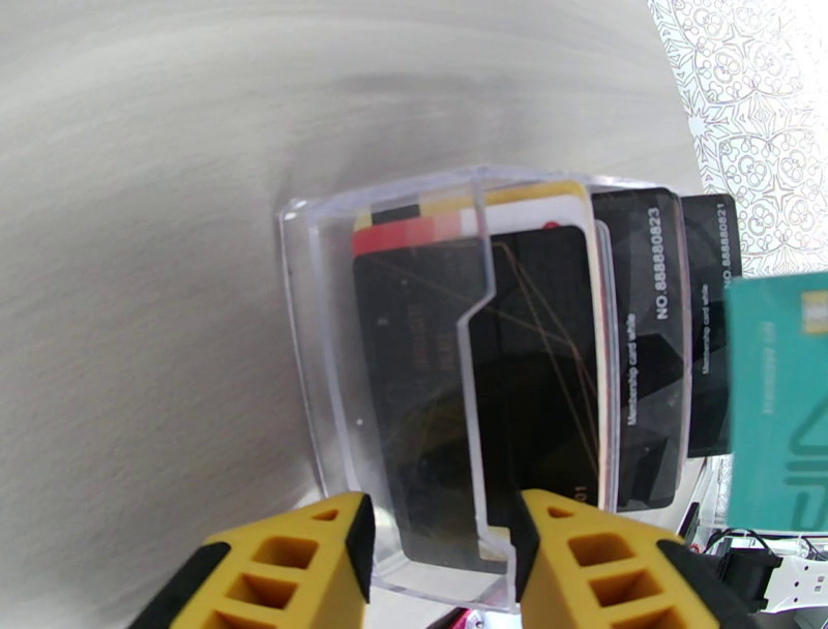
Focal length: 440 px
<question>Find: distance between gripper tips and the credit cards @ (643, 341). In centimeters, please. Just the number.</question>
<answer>6</answer>
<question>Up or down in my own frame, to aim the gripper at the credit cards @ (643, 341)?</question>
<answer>up</answer>
